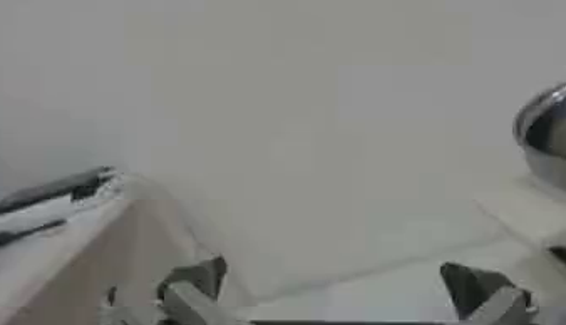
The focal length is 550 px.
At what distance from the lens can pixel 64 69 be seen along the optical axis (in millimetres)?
742

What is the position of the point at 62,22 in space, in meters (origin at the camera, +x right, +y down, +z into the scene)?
(-0.287, -0.183, 0.725)

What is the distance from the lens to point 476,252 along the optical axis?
689 millimetres

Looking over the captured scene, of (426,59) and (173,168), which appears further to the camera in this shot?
(173,168)

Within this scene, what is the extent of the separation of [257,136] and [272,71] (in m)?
0.088

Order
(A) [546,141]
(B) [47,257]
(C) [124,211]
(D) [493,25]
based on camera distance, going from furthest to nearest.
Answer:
1. (C) [124,211]
2. (D) [493,25]
3. (B) [47,257]
4. (A) [546,141]

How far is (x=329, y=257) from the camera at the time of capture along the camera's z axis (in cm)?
75.5

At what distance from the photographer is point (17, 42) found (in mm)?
742

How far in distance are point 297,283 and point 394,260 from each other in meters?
0.138

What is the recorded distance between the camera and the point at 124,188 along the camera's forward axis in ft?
2.388

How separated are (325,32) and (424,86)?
13.9 cm

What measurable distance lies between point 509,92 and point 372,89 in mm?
166

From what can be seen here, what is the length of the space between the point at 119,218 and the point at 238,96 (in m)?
0.247

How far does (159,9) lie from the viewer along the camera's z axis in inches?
27.53

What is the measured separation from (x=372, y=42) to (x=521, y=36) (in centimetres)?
17.6

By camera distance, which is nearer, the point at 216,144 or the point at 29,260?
the point at 29,260

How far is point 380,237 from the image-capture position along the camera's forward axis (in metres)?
0.734

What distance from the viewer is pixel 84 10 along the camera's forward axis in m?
0.716

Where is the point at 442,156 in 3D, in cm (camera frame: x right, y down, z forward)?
(20.3, -0.8, 69.2)

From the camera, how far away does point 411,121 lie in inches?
27.01

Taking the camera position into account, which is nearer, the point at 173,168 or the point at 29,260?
the point at 29,260

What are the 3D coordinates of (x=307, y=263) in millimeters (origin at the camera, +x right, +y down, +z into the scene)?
(34, 138, 763)

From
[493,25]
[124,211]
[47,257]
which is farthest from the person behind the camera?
[124,211]
